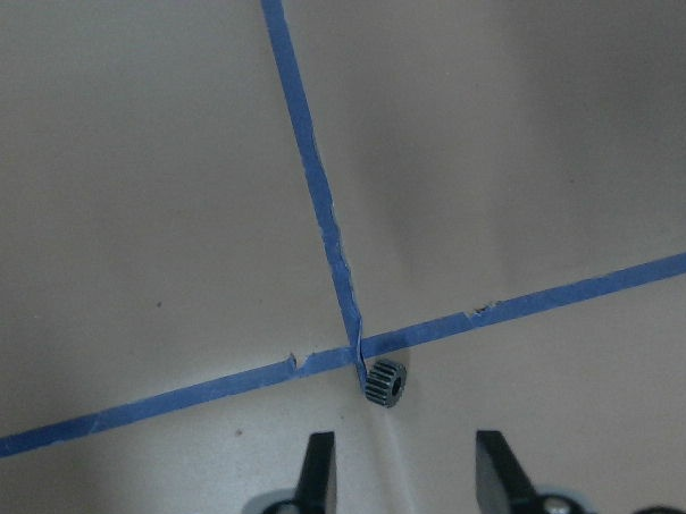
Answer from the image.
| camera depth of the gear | 0.258 metres. |
